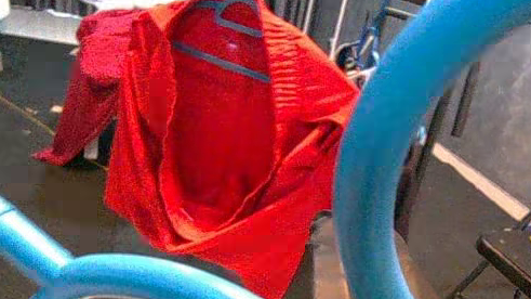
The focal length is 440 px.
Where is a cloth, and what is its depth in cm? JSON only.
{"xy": [224, 155], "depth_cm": 62.8}
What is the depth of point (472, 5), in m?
0.050
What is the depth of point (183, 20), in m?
0.552
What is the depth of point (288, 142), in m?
0.519
